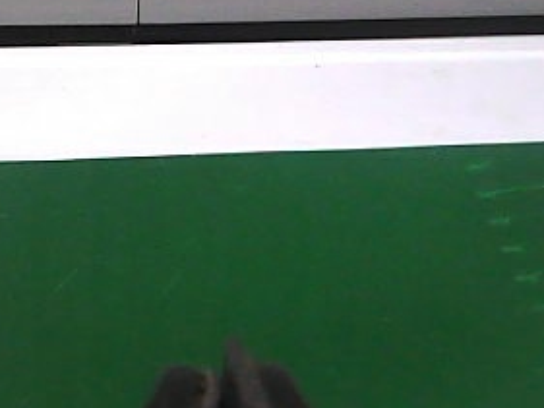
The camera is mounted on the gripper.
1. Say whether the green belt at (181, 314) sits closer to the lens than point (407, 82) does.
Yep.
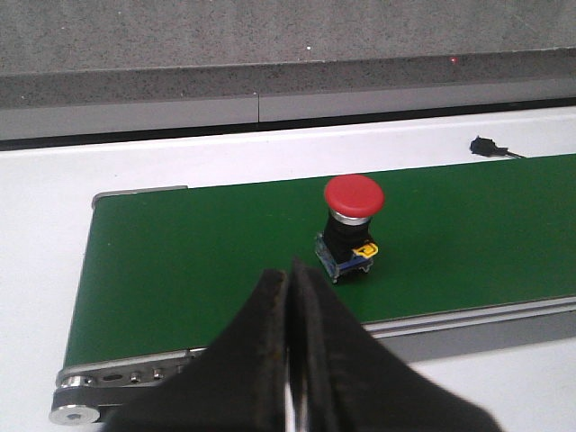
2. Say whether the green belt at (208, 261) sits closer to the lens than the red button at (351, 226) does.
Nope.
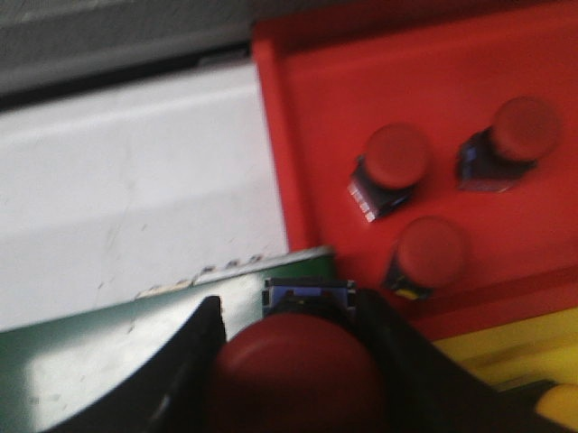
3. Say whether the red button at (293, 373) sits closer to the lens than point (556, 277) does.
Yep.
